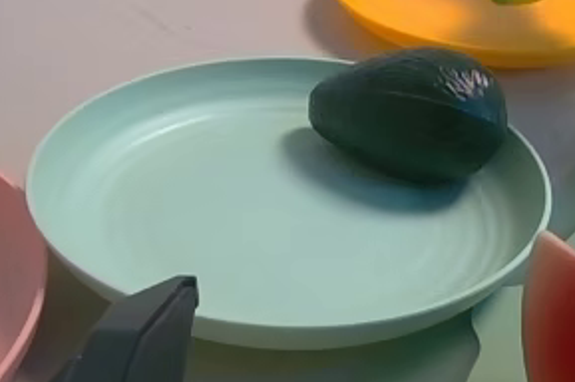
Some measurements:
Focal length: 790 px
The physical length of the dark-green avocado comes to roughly 3 in.
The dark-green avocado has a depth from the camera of 12 in.
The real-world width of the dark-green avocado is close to 2 in.
